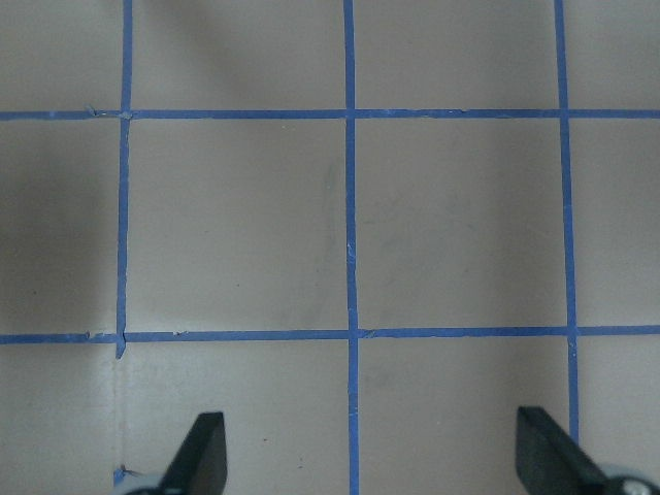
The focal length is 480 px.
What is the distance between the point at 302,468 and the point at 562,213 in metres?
0.394

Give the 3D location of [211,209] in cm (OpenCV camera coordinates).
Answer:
(-12.9, -4.1, 51.7)

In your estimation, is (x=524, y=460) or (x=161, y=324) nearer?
(x=524, y=460)

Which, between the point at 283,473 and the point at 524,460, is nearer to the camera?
the point at 524,460

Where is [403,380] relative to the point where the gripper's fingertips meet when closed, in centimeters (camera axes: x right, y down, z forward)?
(6.5, 8.5, 35.5)

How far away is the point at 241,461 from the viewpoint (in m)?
0.507

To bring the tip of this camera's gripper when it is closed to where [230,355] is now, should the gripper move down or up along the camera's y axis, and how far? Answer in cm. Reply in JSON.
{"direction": "down", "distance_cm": 5.7}

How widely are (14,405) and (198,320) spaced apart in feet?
0.695

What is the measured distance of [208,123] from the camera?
52.1cm

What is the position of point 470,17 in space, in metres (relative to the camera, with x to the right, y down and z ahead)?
(0.154, -0.257, 0.534)

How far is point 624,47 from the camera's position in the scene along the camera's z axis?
53.7 centimetres

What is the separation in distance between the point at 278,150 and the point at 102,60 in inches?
8.46

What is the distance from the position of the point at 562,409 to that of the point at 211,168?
0.461 meters

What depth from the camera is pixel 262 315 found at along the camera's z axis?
1.686 feet

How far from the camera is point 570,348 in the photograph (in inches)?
20.53

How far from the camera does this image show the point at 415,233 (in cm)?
52.2

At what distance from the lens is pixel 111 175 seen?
51.5cm

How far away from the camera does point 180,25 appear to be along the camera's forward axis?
20.65 inches

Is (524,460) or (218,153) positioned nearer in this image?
(524,460)

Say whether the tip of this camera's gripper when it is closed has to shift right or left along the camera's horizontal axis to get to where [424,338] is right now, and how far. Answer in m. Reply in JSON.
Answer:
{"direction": "right", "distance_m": 0.088}

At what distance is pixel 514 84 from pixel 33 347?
0.592m

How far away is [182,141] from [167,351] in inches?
8.86

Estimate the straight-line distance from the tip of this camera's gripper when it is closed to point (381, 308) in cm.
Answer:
36.0

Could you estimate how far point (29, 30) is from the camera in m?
0.519

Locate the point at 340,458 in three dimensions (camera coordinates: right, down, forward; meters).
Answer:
(0.009, 0.224, 0.510)
